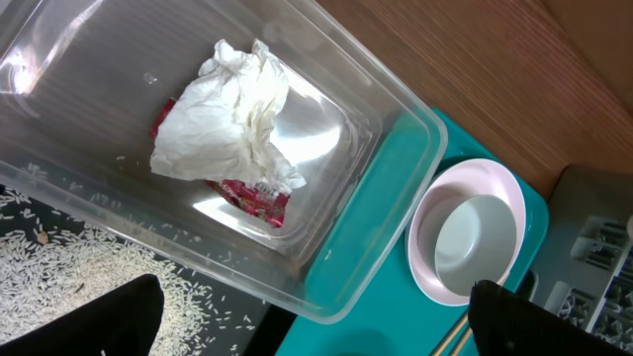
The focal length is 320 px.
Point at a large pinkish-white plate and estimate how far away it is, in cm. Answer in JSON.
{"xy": [478, 177], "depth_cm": 39.6}
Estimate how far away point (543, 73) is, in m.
0.429
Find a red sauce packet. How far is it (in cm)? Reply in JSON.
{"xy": [262, 202], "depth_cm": 28.2}
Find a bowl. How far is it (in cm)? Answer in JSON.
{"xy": [476, 245], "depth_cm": 41.1}
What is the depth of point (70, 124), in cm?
25.6
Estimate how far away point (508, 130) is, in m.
0.422
